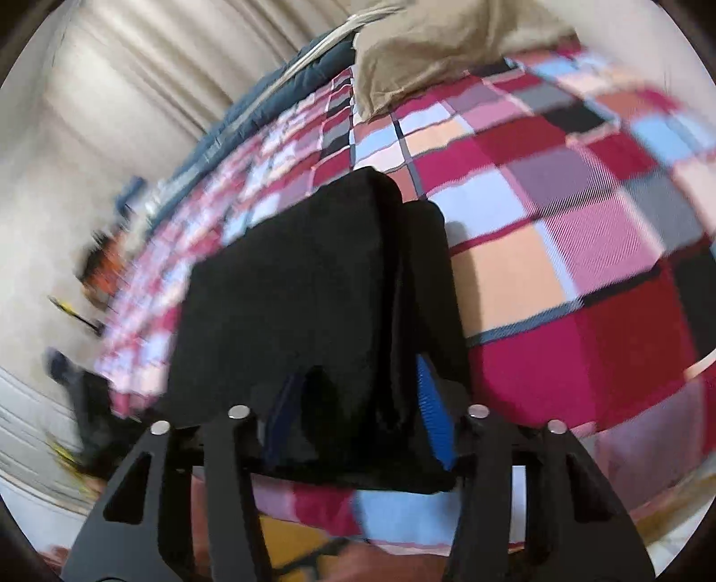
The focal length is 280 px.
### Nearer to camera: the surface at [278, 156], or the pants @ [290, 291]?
the pants @ [290, 291]

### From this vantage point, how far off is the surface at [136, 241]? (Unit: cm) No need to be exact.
113 cm

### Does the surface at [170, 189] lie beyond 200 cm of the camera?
no

